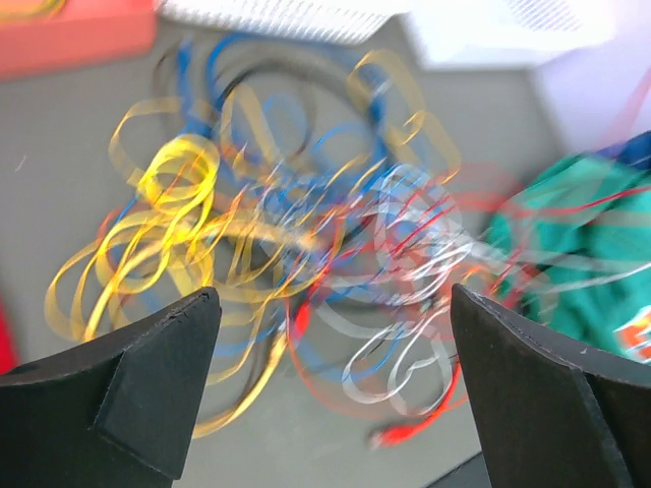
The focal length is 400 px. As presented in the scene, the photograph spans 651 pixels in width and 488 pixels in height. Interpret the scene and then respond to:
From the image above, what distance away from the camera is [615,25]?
2.031 feet

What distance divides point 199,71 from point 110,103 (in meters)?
0.097

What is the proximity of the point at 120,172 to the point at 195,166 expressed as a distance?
6.5cm

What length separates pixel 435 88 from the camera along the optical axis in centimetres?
57.2

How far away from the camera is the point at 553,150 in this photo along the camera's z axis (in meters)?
0.656

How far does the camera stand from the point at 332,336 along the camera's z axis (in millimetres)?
389

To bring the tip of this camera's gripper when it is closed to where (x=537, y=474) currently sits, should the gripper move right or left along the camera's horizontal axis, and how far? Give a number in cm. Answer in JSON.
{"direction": "right", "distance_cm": 4.4}

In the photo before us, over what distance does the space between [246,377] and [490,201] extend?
0.399 meters

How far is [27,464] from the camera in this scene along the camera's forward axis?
0.061 meters

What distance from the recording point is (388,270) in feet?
1.438

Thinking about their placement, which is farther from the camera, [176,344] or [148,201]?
[148,201]

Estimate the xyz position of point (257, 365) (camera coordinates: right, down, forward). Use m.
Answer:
(-0.064, 0.107, 0.351)

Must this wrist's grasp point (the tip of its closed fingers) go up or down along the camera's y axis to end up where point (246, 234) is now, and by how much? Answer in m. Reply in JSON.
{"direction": "up", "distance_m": 0.029}

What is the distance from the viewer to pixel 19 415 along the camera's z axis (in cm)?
5.6

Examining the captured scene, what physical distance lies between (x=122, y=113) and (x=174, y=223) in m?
0.125

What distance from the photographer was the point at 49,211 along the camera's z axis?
31.9 cm

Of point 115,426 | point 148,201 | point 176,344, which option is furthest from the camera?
point 148,201

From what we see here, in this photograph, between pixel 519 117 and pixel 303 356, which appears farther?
pixel 519 117

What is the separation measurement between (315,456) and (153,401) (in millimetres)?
298

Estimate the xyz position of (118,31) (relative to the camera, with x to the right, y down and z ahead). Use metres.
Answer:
(-0.190, -0.192, 0.352)

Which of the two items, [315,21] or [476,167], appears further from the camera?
[476,167]

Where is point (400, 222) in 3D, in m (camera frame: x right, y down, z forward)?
(0.081, -0.026, 0.466)

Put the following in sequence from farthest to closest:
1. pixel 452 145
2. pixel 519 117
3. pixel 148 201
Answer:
pixel 519 117 → pixel 452 145 → pixel 148 201

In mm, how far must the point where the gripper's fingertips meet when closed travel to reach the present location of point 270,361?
225

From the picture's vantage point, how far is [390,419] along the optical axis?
39.0cm

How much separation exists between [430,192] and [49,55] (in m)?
0.416

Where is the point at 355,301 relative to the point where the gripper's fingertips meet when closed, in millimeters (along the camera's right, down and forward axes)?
(25, 39, 260)
